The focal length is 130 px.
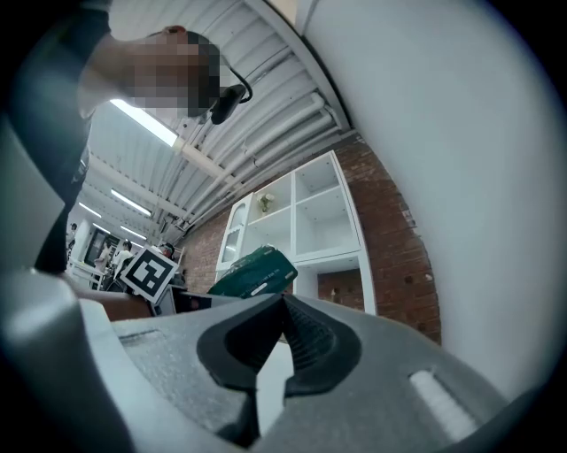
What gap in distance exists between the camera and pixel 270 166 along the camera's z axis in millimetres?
1620

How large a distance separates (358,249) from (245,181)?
71.58 inches

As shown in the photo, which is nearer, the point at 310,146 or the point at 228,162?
the point at 310,146

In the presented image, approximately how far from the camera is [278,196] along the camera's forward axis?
1100 mm

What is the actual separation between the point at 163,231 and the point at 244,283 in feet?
17.710

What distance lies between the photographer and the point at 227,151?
5.861ft

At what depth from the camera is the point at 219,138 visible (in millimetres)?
1598

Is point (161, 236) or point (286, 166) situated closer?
point (286, 166)

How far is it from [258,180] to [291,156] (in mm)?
609

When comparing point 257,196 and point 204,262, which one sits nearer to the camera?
point 257,196

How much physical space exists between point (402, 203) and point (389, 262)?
37.6cm

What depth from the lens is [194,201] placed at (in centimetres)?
281.7

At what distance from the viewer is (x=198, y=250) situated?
2.426 metres

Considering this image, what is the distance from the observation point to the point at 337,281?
0.721 meters

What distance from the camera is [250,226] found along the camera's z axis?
0.984 meters

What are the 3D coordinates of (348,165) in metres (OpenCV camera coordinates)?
(0.566, -0.529, 1.055)

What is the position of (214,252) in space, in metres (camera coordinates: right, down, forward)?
(-1.085, 0.432, 1.932)
